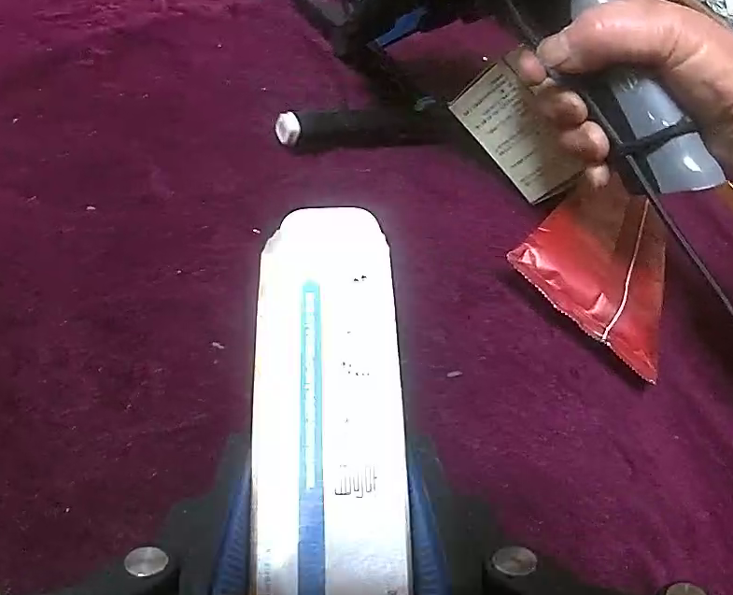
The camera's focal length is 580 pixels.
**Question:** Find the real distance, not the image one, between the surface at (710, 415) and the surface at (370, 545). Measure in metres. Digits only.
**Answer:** 0.238

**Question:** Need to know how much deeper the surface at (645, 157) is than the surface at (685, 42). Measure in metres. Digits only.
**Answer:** 0.028

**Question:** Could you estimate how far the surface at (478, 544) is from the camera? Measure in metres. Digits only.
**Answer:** 0.083

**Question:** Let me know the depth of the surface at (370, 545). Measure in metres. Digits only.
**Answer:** 0.089

